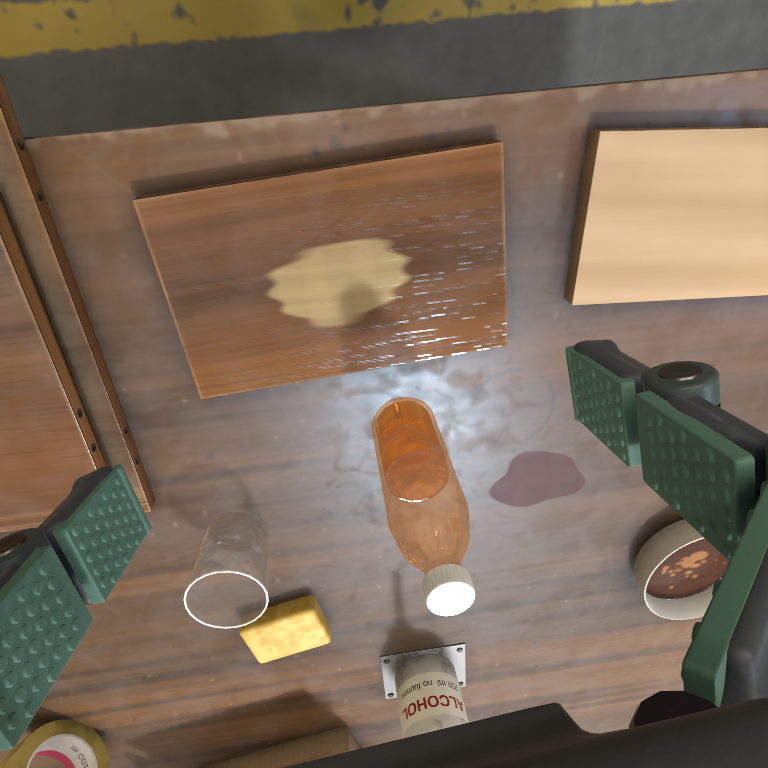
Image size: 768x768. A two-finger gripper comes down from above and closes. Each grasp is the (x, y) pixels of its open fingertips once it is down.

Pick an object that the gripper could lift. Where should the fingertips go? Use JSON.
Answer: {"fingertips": [[400, 570], [479, 549]]}

